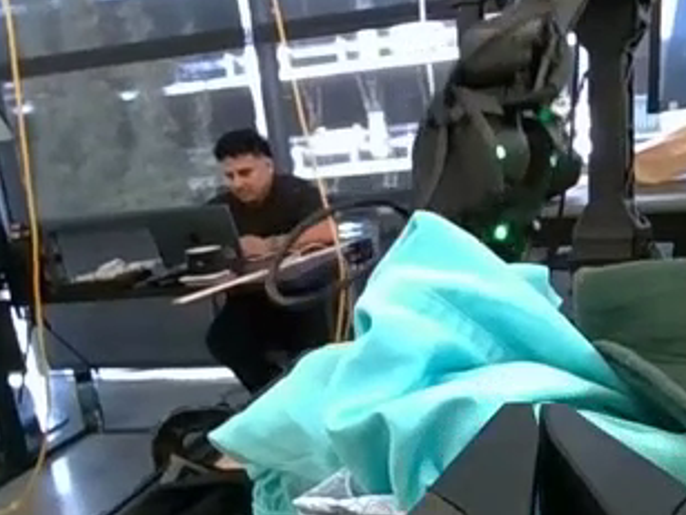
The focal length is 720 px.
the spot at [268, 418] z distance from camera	0.273m.
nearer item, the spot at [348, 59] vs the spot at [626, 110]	The spot at [626, 110].
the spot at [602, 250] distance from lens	0.694m.
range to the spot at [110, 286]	2.345m.
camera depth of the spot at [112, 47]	3.739m.
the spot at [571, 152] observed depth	0.535m.
